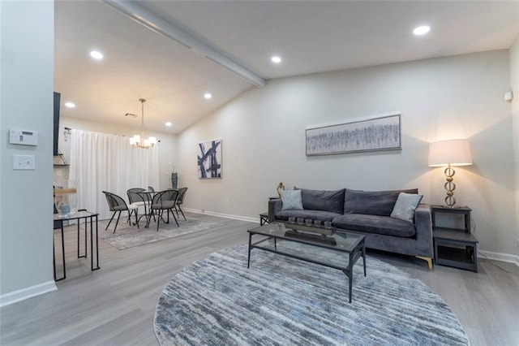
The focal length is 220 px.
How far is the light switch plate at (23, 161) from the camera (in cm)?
191.8
